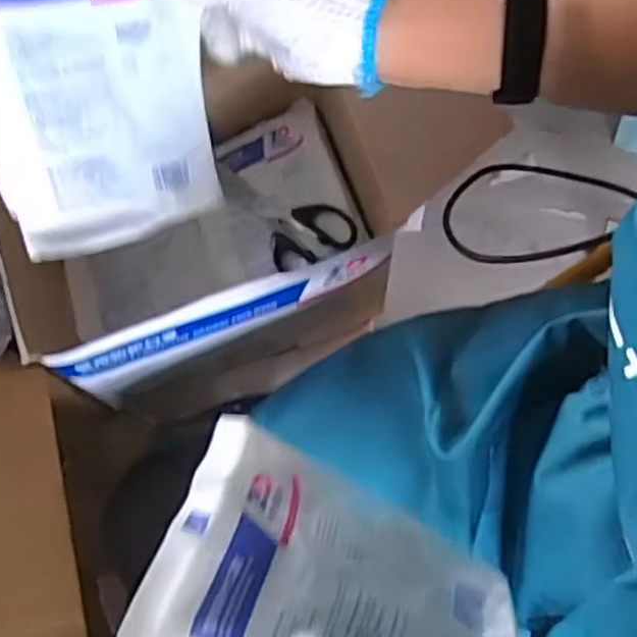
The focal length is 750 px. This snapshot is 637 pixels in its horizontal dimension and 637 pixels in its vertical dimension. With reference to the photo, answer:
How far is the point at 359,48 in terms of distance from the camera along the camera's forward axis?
41.4 cm

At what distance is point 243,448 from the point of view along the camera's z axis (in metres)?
0.363

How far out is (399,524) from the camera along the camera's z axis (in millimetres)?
394

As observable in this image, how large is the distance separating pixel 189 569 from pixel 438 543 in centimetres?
14.9

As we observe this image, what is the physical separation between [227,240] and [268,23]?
0.270 meters

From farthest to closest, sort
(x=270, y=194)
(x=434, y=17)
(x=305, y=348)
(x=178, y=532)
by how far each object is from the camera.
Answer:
(x=305, y=348), (x=270, y=194), (x=434, y=17), (x=178, y=532)

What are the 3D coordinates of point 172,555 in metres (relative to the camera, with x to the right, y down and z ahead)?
(-0.063, 0.103, 0.317)

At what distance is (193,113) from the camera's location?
1.584ft

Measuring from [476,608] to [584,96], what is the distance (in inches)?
10.90

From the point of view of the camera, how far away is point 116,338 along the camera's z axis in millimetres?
513

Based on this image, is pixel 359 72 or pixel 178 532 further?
pixel 359 72

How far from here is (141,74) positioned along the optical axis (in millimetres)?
461

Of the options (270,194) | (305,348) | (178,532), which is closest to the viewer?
(178,532)

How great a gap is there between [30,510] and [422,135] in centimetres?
39.0

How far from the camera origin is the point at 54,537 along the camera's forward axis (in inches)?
21.36

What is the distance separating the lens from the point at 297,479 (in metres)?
0.370

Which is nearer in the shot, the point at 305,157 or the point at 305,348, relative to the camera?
the point at 305,157

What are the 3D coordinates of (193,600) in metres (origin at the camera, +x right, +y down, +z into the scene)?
(-0.053, 0.120, 0.312)

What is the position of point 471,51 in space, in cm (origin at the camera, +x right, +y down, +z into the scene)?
(8.2, -14.3, 41.1)

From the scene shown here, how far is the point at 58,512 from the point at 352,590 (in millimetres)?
294

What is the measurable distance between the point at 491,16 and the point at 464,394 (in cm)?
22.1

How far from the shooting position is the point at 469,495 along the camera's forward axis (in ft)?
1.370

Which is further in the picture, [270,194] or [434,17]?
[270,194]
